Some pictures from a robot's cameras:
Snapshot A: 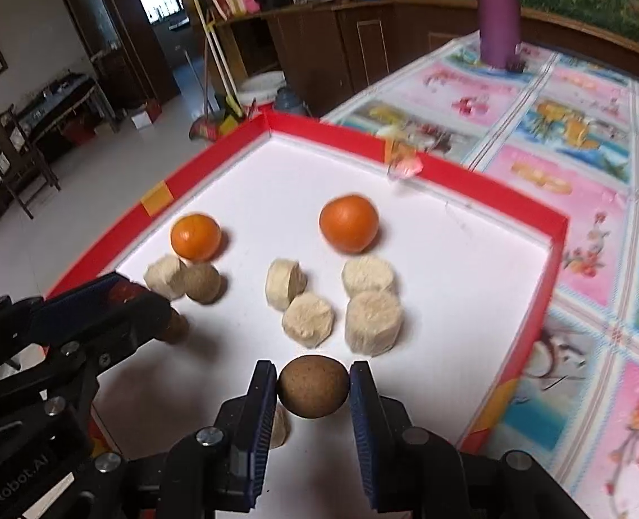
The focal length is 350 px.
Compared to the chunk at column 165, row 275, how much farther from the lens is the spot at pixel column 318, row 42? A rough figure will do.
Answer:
1069mm
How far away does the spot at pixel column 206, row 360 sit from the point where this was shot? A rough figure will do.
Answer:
168mm
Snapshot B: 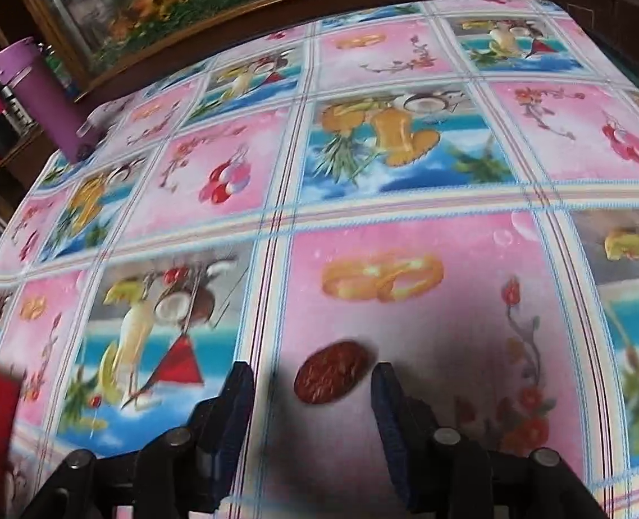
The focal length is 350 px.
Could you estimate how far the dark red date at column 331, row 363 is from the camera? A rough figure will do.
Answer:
128mm
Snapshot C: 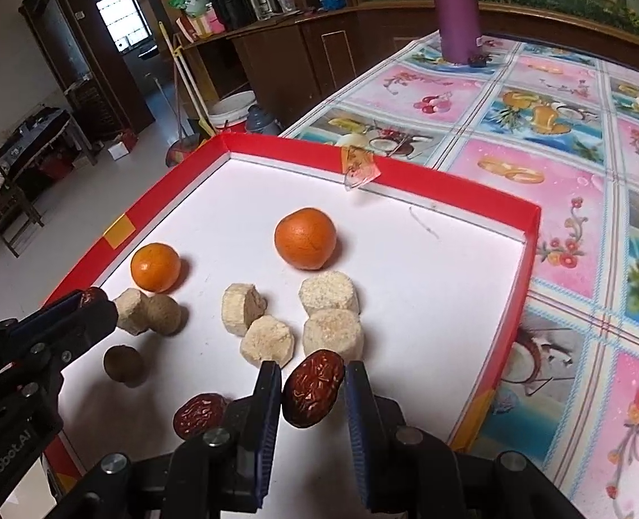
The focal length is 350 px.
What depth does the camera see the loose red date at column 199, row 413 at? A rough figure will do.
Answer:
127mm
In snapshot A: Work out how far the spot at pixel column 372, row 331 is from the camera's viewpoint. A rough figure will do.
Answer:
137mm
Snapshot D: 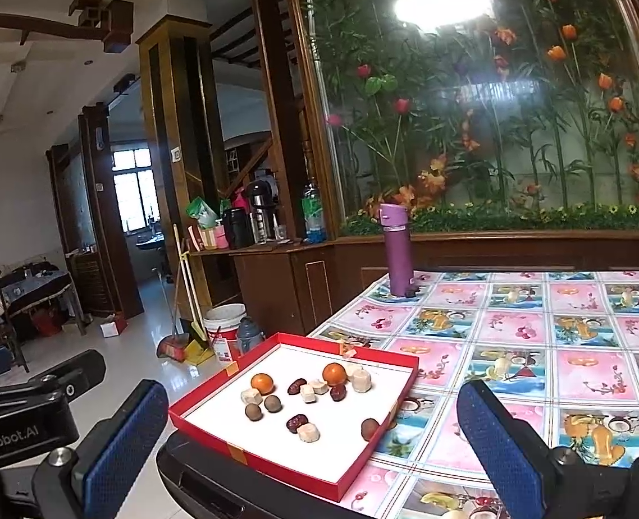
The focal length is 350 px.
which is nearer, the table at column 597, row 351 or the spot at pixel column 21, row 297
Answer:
the table at column 597, row 351
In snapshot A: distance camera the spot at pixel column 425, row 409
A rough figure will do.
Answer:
135mm
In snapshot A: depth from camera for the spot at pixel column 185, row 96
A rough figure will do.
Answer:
2940mm
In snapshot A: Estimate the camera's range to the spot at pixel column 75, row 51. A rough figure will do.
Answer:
3016mm
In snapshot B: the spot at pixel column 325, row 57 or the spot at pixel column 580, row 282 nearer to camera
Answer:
the spot at pixel column 580, row 282
